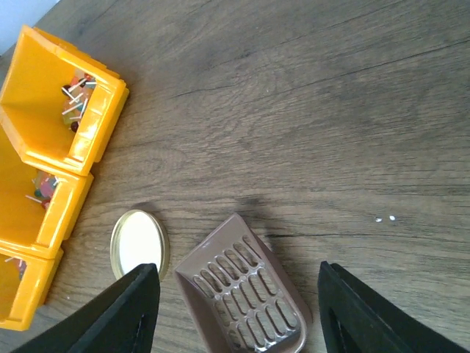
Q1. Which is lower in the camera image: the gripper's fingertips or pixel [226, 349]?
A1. Pixel [226, 349] is lower in the camera image.

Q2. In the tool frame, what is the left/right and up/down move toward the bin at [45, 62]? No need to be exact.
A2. You'd move 0.26 meters to the left and 0.05 meters up.

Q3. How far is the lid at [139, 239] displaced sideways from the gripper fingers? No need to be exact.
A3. It comes to 0.10 meters to the left.

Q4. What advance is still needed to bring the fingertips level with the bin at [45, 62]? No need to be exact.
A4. I'd say 0.34 meters.

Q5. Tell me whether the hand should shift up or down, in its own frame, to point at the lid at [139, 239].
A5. Move down.

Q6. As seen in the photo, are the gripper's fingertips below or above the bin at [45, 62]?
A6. The gripper's fingertips appear below the bin at [45, 62] in the photo.

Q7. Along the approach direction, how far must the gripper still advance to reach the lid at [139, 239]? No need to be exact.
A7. It's 0.18 meters.

